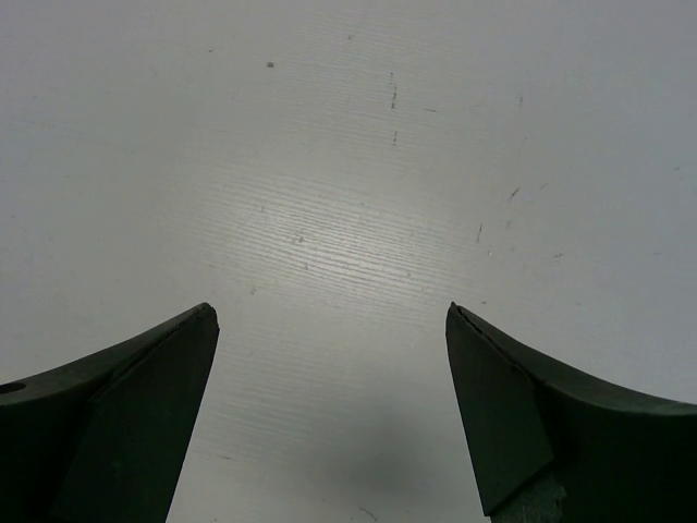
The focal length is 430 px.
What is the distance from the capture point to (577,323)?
32.7 cm

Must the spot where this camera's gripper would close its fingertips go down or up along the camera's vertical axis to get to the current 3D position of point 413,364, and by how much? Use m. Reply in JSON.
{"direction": "down", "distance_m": 0.058}

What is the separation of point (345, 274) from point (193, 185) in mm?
149

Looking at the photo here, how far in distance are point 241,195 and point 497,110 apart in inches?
8.86

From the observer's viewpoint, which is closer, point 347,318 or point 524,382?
point 524,382

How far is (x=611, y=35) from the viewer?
1.178 feet

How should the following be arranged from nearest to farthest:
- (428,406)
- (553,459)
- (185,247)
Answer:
(553,459) < (428,406) < (185,247)

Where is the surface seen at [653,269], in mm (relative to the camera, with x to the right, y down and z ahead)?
(239, 1, 330)

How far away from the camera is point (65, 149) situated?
368 mm

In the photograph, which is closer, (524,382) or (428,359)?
(524,382)

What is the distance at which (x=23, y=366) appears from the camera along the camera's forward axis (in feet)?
1.13

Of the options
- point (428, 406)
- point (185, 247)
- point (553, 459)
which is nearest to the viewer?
point (553, 459)

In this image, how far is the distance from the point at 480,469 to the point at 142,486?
84 millimetres

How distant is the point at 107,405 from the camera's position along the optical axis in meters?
0.08

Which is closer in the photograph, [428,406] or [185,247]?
[428,406]

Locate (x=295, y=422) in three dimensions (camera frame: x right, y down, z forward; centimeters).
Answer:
(-4.1, 11.9, 32.7)

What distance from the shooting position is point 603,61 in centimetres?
35.6

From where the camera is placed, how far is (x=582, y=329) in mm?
326

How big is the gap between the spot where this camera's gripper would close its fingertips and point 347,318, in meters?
0.19

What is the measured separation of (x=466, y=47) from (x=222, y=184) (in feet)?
0.79

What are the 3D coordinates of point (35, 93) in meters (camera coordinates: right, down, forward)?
(-0.281, -0.156, 0.377)

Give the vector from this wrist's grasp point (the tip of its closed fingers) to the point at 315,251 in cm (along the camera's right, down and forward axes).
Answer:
(-2.1, -3.0, 19.6)

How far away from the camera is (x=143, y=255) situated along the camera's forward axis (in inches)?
13.85

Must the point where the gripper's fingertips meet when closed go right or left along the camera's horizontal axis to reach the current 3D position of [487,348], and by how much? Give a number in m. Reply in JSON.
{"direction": "right", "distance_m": 0.041}

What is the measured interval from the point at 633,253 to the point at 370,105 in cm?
24.3

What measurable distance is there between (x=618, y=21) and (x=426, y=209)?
0.23 metres

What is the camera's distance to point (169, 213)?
0.36 metres
